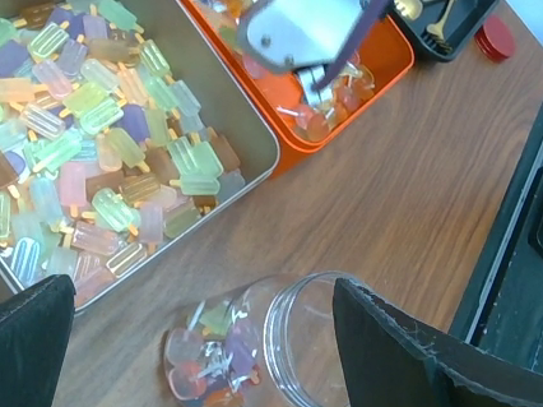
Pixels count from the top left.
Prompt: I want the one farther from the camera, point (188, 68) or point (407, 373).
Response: point (188, 68)

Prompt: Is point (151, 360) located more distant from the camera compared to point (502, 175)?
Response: nope

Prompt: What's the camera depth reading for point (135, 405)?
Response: about 11 in

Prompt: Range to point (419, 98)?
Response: about 21 in

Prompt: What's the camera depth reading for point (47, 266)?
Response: about 11 in

